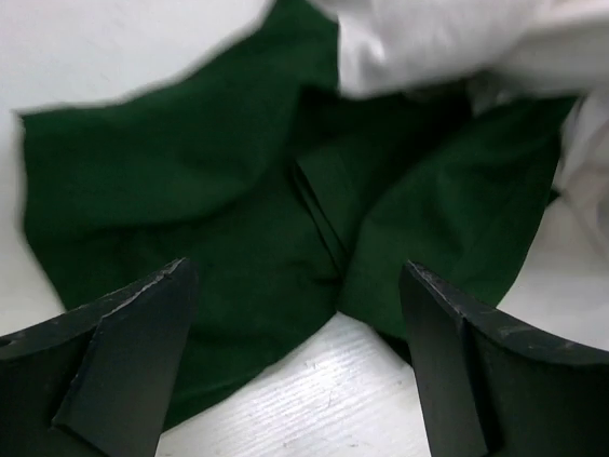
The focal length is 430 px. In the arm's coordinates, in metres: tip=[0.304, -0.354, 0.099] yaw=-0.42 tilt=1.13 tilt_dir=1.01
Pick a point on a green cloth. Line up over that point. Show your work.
Green cloth: pixel (299, 191)
Spot straight below the gripper: (261, 286)
Error right in the picture ≈ 0.019 m
Error up in the picture ≈ 0.051 m
Picture right, in the arm's axes = (cos(yaw), sin(yaw)) = (cos(-0.42), sin(-0.42)) = (0.913, -0.408)
Picture up, in the arm's axes = (-sin(yaw), cos(yaw)) = (0.408, 0.913)
Move = error right × picture right + error up × picture up = 0.019 × (0.913, -0.408) + 0.051 × (0.408, 0.913) = (0.038, 0.039) m
New position = tip + move = (0.304, -0.354) + (0.038, 0.039) = (0.342, -0.315) m
Length of the move = √(0.038² + 0.039²) = 0.054 m
Lined up already (within 0.02 m)? 0.054 ≥ 0.02, so no
